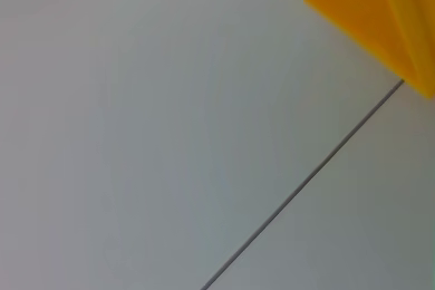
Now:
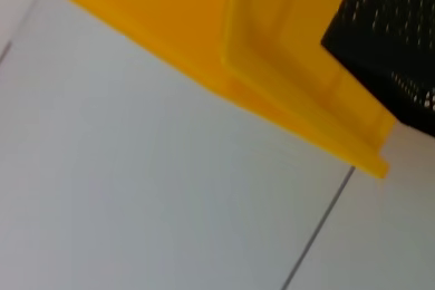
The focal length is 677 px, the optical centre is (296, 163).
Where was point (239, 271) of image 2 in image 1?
[259, 162]
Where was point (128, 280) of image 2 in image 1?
[146, 149]
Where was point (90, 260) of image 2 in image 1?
[111, 123]
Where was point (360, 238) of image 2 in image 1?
[387, 154]
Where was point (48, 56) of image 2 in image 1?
out of view
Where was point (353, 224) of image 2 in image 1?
[382, 141]
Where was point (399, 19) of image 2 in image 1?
out of view
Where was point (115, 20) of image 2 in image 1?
out of view
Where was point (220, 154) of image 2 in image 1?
[264, 49]
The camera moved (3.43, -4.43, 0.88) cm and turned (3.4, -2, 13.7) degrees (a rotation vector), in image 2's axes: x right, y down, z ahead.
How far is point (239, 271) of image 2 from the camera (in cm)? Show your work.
Same point in image 1: (259, 162)
Lens distortion: small
Without the rotation = (259, 162) rotated by (-3.4, 2, -13.7) degrees = (288, 208)
Shift in y = 208 - 271 = -63 px
Pixels from centre = 208 - 163 = 45 px
Depth = (focal length · move down - pixels from centre · move ahead) / shift = (677 · (-4.43) - 45 · 0.88) / (-63) = (-2999.11 - 39.6) / (-63) = -3038.71 / (-63) = 48.2 cm
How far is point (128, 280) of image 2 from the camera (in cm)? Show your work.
Same point in image 1: (146, 149)
Lens distortion: small
Without the rotation = (146, 149) rotated by (-3.4, 2, -13.7) degrees = (176, 222)
Shift in y = 222 - 280 = -58 px
Pixels from centre = 222 - 163 = 59 px
Depth = (focal length · move down - pixels from centre · move ahead) / shift = (677 · (-4.43) - 59 · 0.88) / (-58) = (-2999.11 - 51.92) / (-58) = -3051.03 / (-58) = 52.6 cm
